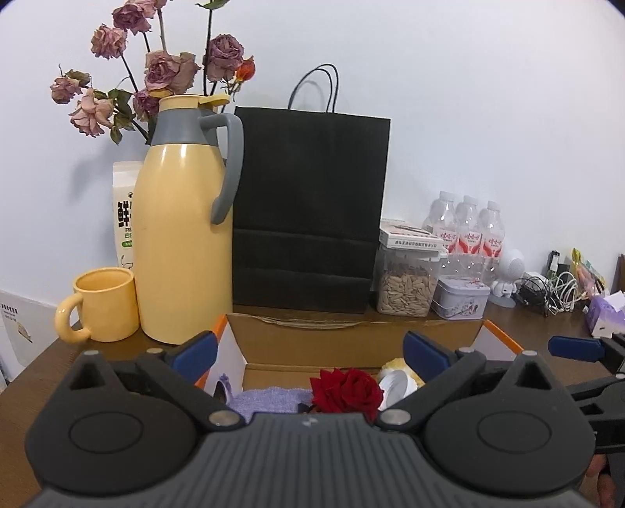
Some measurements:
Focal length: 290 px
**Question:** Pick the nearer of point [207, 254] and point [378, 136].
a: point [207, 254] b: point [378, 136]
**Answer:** a

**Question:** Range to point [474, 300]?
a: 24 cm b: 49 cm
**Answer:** b

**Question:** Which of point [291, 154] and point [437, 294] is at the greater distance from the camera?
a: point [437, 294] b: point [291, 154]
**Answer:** a

